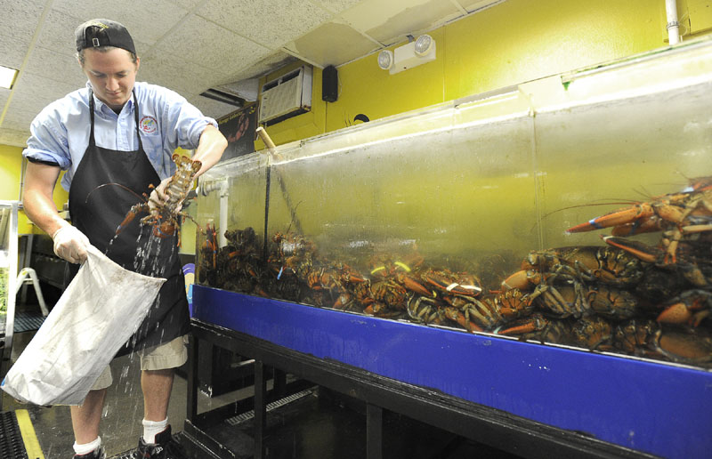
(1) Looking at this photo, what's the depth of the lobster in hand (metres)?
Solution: 1.3 meters
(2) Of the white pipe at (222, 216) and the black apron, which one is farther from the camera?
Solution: the white pipe
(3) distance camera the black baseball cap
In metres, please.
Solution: 1.2 meters
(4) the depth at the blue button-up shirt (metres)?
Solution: 1.4 meters
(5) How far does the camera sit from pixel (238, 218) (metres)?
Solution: 1.7 meters
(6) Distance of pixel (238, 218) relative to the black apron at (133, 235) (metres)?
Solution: 0.4 meters
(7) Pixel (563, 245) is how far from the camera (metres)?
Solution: 0.9 meters
